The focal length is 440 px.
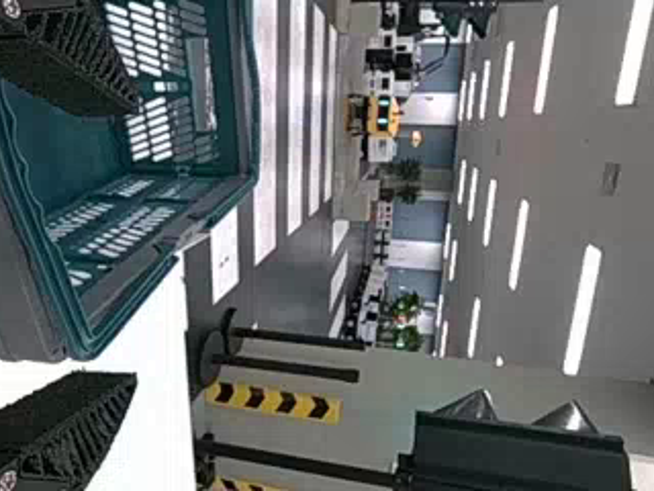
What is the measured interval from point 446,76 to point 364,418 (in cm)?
1174.3

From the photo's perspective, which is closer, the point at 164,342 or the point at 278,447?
the point at 164,342

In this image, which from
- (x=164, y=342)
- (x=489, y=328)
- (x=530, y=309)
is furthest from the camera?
(x=489, y=328)

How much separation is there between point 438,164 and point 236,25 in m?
12.957

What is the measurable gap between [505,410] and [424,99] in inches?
446.23

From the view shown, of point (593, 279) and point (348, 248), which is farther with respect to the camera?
point (348, 248)

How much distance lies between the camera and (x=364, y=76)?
837.7 cm

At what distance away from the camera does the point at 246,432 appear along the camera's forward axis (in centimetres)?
260.9

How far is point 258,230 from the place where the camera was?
331.4 centimetres

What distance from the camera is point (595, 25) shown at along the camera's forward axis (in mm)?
4279

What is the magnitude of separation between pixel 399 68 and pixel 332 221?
4060 millimetres

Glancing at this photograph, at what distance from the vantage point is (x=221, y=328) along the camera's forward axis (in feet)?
9.113

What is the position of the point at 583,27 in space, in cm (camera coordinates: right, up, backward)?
(258.1, 220.4, -457.7)

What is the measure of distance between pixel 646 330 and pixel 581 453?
6.181ft

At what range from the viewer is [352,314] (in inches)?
383.52

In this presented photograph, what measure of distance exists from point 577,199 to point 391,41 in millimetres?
5390

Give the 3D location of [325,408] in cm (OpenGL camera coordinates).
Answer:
(-1.0, -90.2, -246.1)

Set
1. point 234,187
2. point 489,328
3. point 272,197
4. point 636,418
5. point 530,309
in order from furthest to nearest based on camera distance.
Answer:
1. point 489,328
2. point 530,309
3. point 272,197
4. point 636,418
5. point 234,187

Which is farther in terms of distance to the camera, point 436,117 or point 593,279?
point 436,117

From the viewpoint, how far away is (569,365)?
412.8 cm

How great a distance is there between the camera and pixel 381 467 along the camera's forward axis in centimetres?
249.3

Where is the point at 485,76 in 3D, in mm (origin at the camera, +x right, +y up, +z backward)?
(3391, 3641, -9688)

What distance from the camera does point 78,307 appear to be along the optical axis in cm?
20.3
